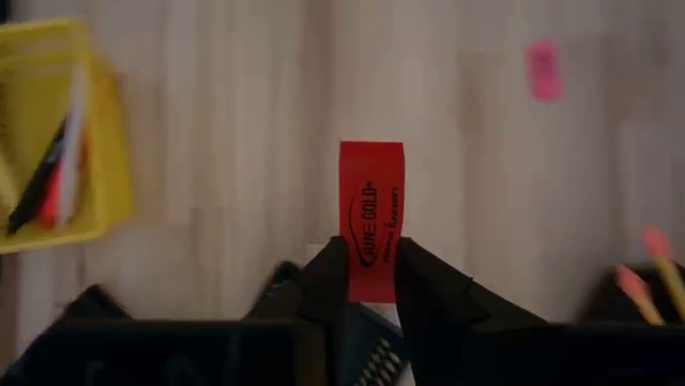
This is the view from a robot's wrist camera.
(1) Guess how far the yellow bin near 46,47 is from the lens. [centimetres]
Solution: About 25.3 centimetres
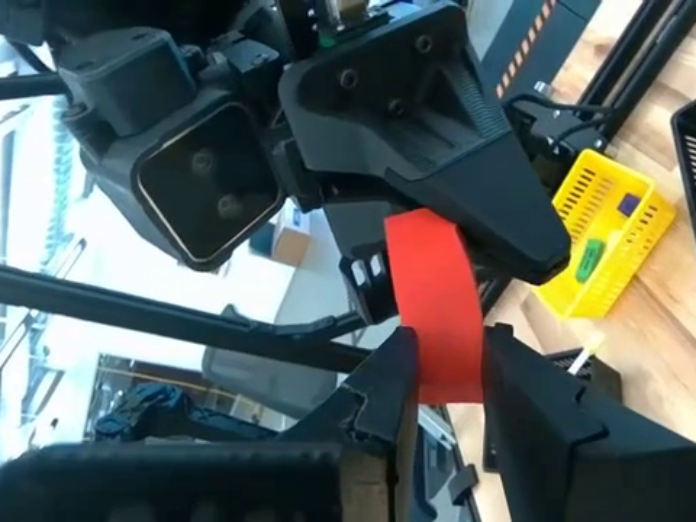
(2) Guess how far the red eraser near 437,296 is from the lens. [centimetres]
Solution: About 11.1 centimetres
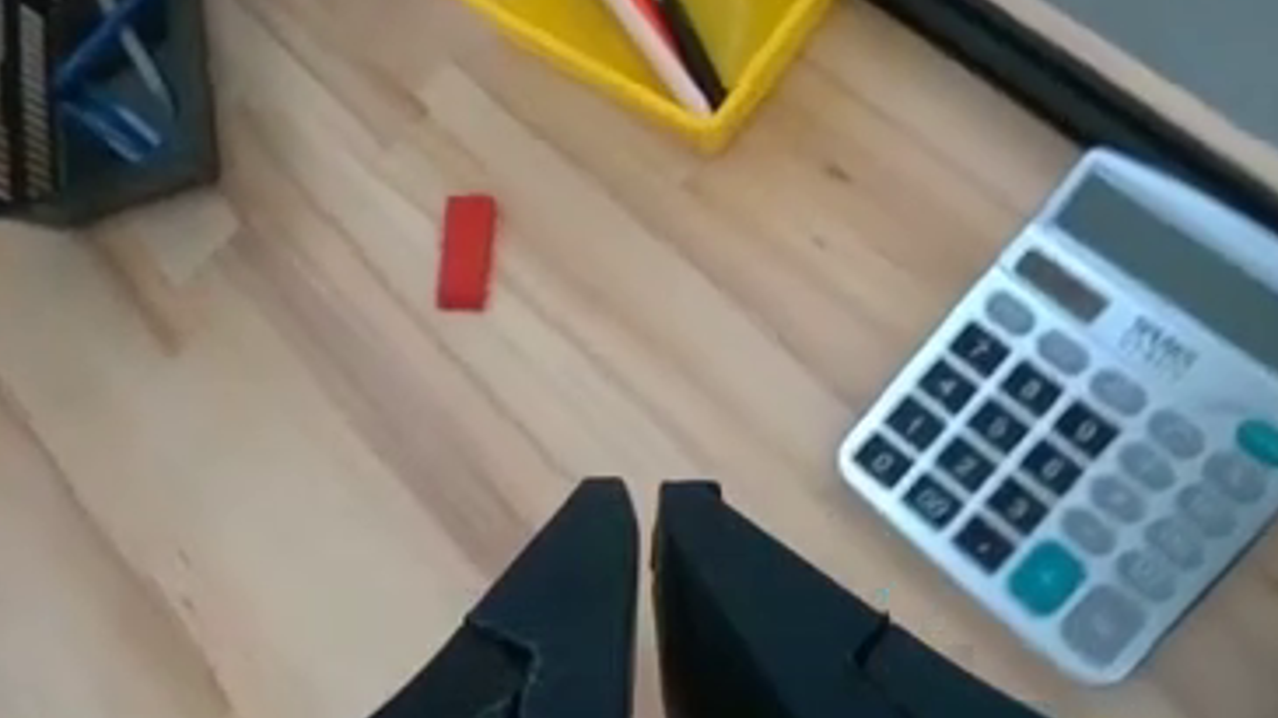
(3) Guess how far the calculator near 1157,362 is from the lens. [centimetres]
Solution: About 37.4 centimetres
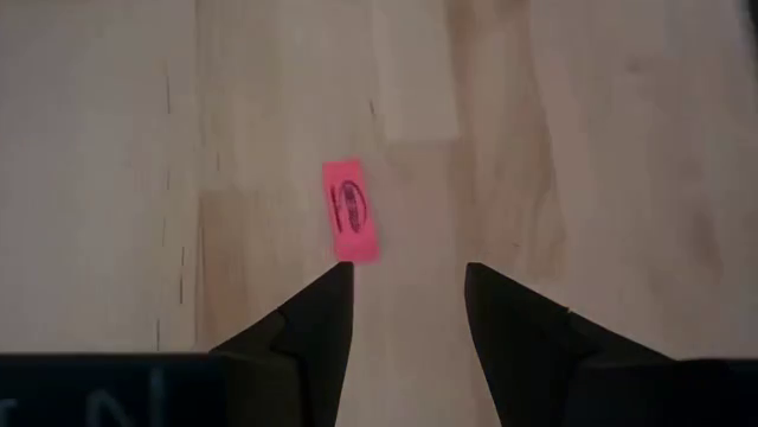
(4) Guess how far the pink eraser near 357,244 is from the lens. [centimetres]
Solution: About 19.3 centimetres
